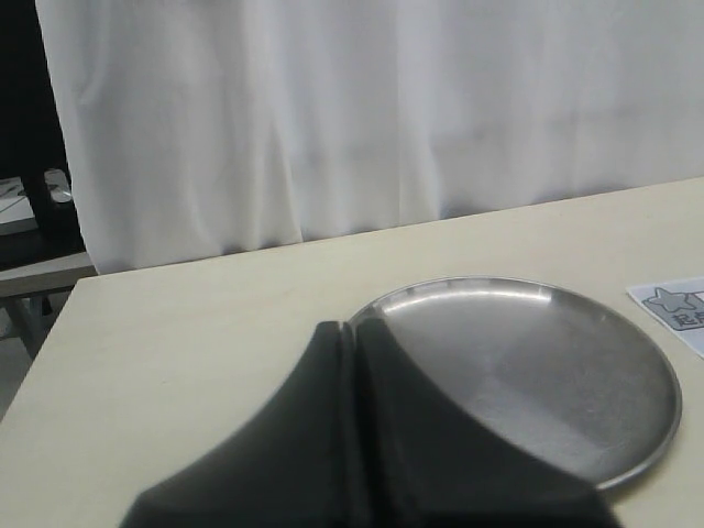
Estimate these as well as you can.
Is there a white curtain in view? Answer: yes
